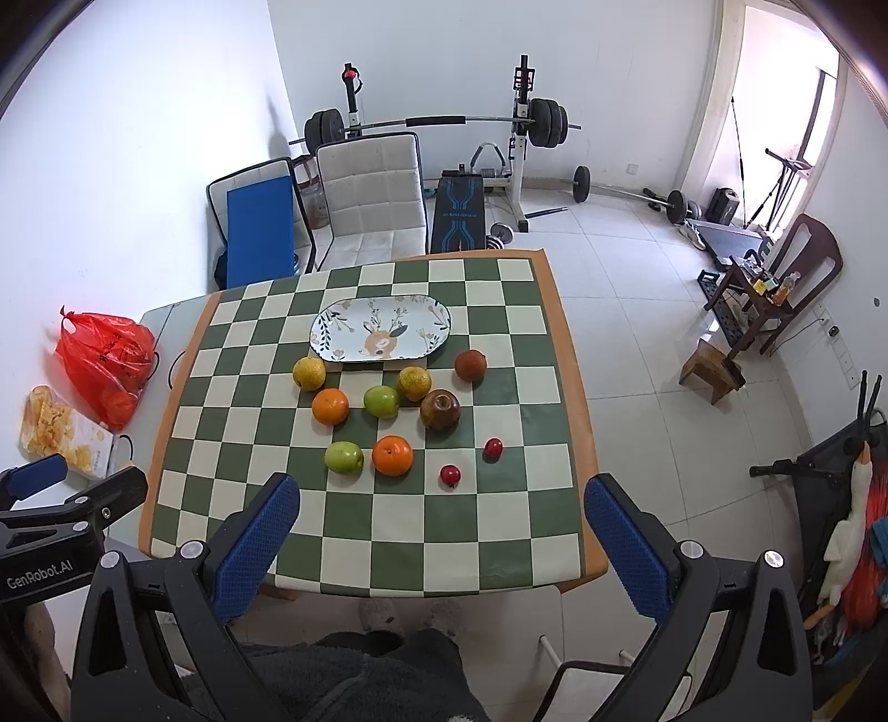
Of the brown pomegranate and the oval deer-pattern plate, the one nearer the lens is the brown pomegranate.
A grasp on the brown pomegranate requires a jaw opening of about 0.064 metres.
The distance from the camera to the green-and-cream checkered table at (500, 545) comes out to 0.461 metres.
